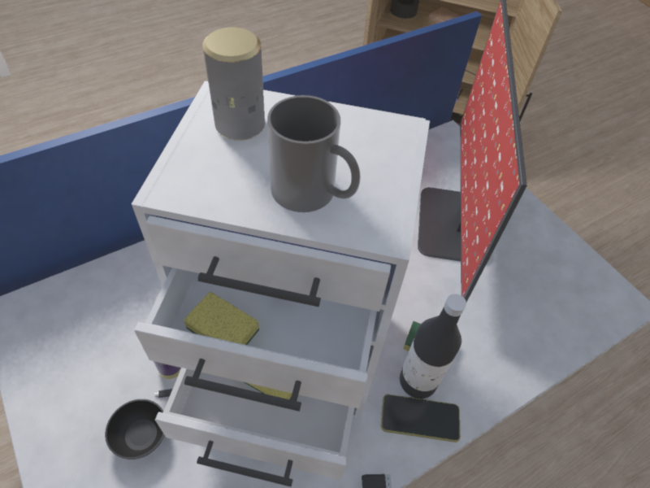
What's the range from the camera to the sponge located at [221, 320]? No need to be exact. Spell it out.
Seventy-one centimetres
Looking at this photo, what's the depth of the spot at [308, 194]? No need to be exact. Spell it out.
Fifty-eight centimetres
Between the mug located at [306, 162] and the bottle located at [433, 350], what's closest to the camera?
The mug
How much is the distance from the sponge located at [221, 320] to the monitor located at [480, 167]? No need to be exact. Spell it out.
Sixty-three centimetres
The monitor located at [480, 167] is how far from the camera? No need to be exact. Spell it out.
One hundred five centimetres
